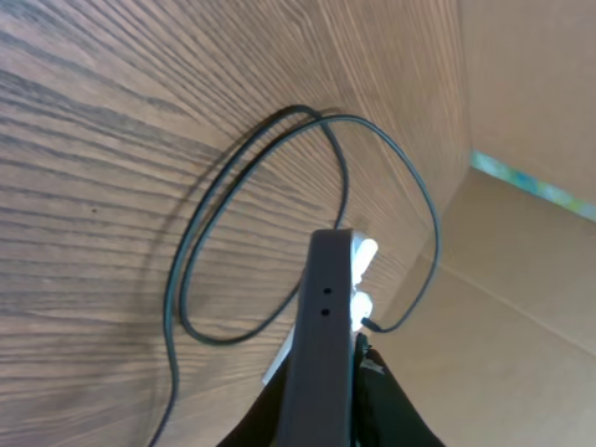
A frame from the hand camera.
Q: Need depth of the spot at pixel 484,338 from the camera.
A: approx. 72.2 cm
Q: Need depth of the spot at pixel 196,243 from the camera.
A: approx. 26.8 cm
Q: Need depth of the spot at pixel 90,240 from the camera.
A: approx. 20.8 cm
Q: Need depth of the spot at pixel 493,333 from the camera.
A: approx. 71.7 cm
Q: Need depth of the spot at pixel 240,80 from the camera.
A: approx. 23.2 cm
